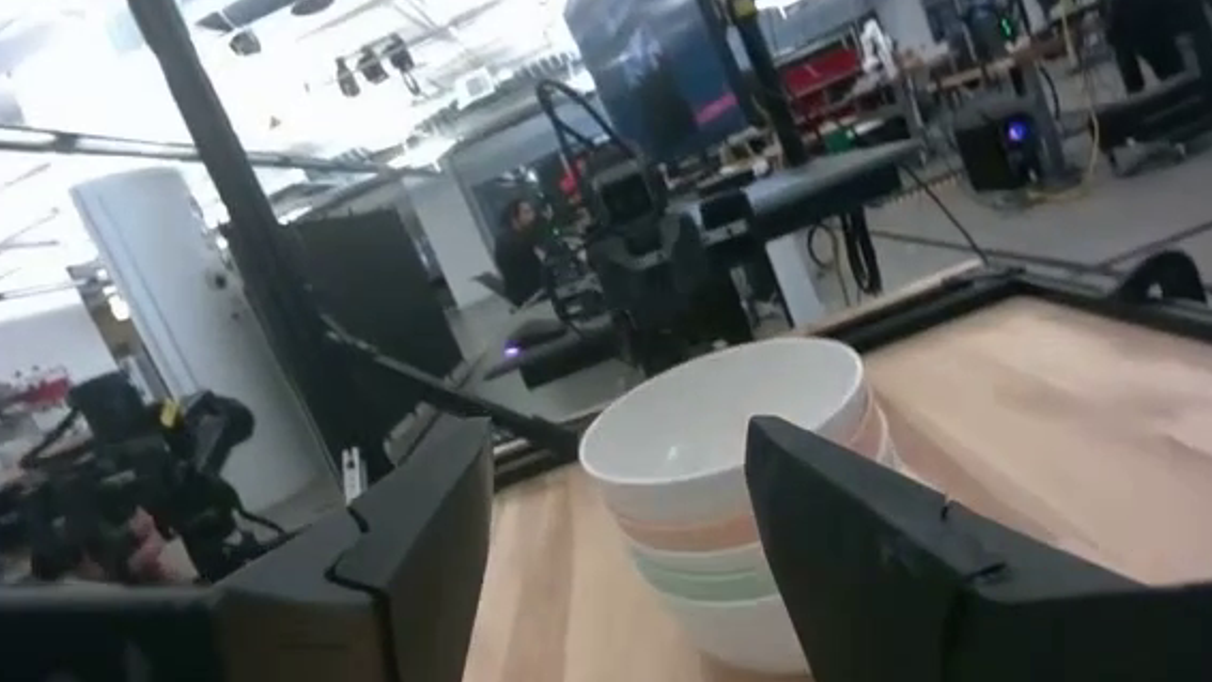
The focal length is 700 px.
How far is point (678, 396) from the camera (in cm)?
41.7
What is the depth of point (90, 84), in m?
3.614
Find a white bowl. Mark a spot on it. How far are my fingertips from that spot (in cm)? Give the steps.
Where the fingertips would meet: pixel (620, 442), depth ≈ 10.9 cm
White bowl: pixel (663, 445), depth ≈ 40.7 cm
Forward = object depth - fingertip depth = 40.7 - 10.9 = 29.8 cm
Right of the fingertips ≈ 5.4 cm
Down from the fingertips ≈ 5.2 cm
Total distance = √(forward² + right² + down²) = √(29.8² + 5.4² + 5.2²) = 30.7 cm
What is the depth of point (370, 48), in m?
4.815
